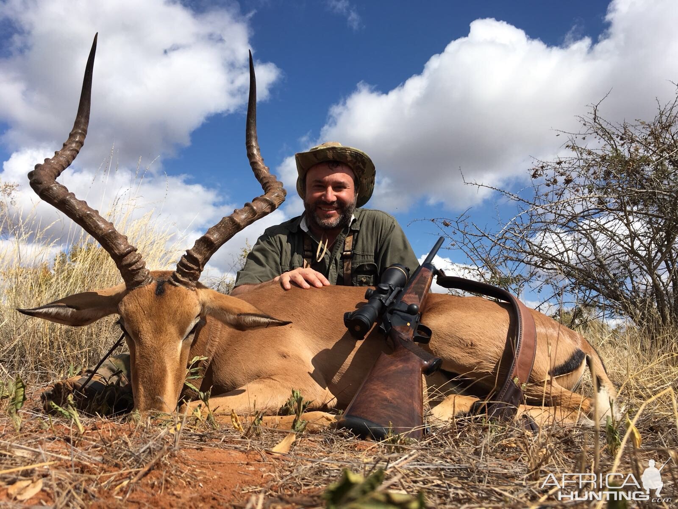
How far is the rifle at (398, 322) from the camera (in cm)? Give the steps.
Opposite edges: (443, 238), (356, 432)
Actual size ≈ 33.3 cm
Apparent size = √((443 - 356)² + (432 - 238)²) = 213 px
Focal length ≈ 490 px
Depth = focal length · actual size / apparent size = 490 · 33.3 / 213 = 76.6 cm
